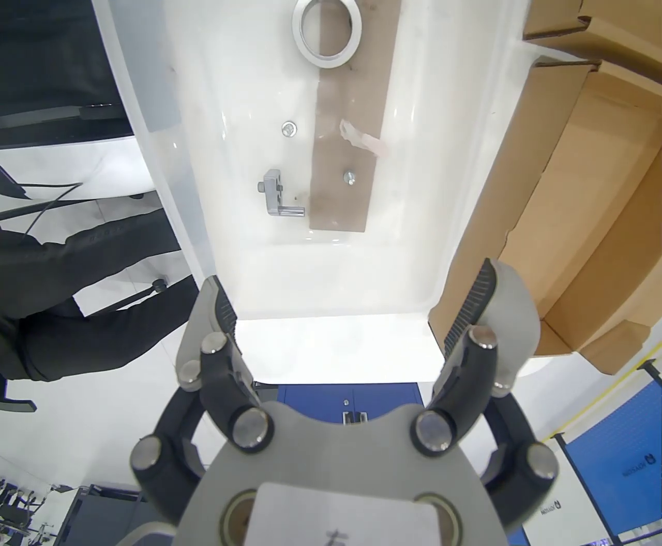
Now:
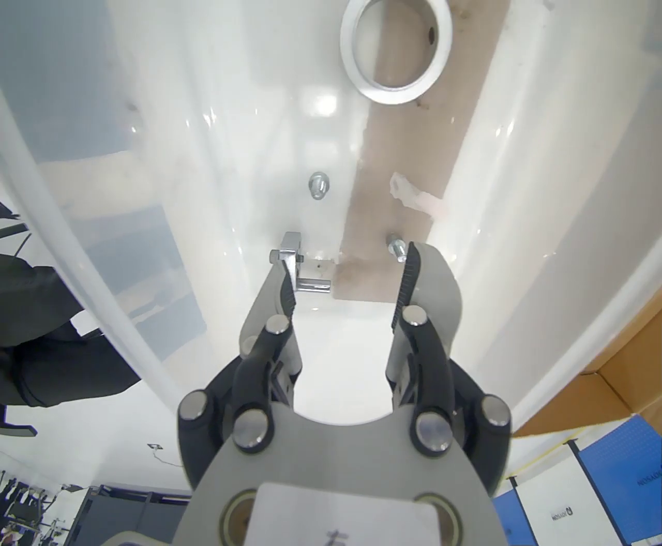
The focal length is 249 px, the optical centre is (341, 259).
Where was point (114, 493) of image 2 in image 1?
[104, 492]
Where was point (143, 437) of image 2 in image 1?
[136, 431]
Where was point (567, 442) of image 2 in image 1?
[554, 436]
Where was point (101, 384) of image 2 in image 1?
[102, 358]
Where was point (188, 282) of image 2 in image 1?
[201, 215]
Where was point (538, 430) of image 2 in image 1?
hidden
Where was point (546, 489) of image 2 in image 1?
hidden
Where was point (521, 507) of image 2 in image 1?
hidden
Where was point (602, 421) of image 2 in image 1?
[541, 354]
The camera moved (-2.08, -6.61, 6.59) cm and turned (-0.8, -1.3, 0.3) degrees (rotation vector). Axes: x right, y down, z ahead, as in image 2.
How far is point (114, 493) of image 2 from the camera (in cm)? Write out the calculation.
In image 1: (104, 492)
Lens distortion: too large to triangulate
Depth by eye ≈ 297.8 cm
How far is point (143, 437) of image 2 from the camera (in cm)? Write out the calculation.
In image 1: (136, 431)
Lens distortion: too large to triangulate
Depth by eye ≈ 195.8 cm
